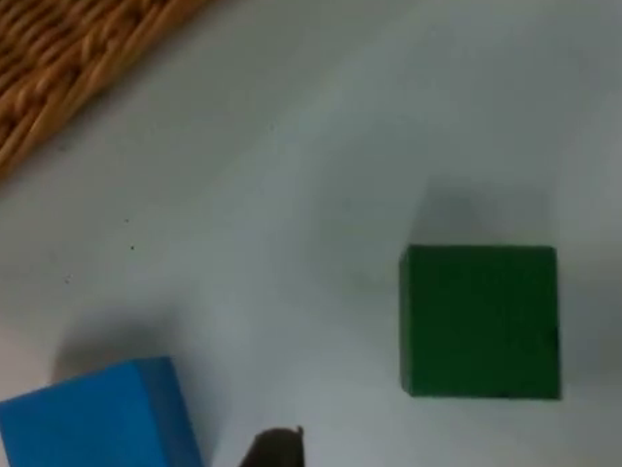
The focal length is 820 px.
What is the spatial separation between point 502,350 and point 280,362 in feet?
0.298

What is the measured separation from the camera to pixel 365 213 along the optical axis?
1.047 ft

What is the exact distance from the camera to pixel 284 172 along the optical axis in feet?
1.059

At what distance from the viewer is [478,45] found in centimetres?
32.6

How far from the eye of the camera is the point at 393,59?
1.072ft

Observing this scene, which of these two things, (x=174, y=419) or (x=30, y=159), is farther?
(x=30, y=159)

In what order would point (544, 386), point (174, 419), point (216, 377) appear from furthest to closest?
point (216, 377) > point (174, 419) > point (544, 386)

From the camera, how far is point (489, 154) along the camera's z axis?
1.049ft

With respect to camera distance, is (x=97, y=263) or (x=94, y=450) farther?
(x=97, y=263)

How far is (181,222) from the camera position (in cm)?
32.2

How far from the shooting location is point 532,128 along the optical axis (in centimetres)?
32.0

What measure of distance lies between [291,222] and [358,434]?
0.279 feet

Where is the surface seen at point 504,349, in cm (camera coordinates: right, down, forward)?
(6.2, 3.7, 26.0)

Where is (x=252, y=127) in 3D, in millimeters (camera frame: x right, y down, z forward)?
(-23, -42, 326)

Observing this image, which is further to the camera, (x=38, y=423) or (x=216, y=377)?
(x=216, y=377)

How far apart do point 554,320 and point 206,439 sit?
0.449 ft

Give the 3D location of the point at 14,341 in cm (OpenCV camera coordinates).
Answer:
(-11.3, 4.1, 32.0)

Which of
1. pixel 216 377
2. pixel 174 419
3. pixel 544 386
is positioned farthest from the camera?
pixel 216 377

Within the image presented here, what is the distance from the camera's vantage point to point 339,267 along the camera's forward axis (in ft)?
1.039

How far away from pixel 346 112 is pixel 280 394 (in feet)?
0.372

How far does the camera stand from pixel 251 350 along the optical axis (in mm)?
314

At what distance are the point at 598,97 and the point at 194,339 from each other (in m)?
0.183

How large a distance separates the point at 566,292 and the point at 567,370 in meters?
0.030
